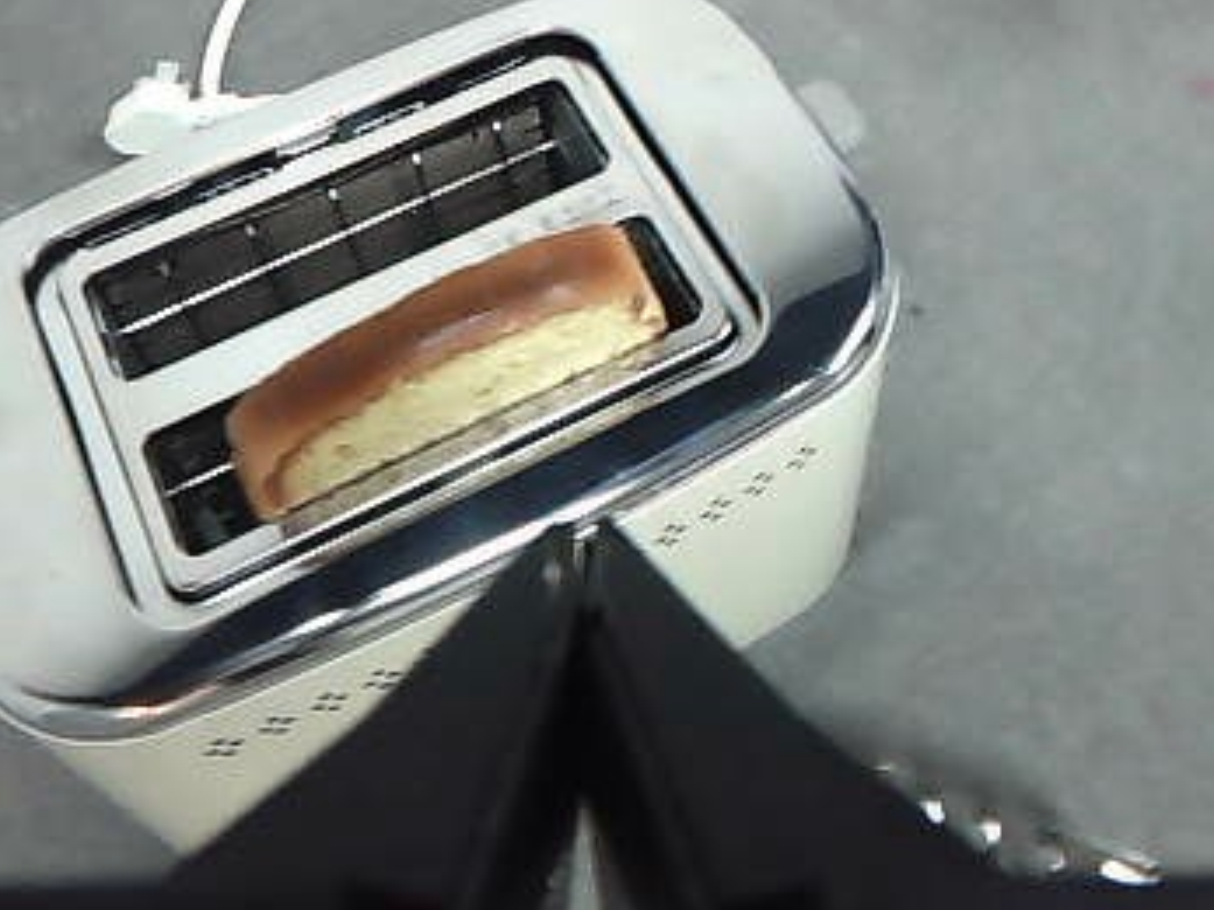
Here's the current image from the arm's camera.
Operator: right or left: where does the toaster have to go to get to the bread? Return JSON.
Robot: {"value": "right"}
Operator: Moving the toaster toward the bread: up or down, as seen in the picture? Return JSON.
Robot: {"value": "up"}
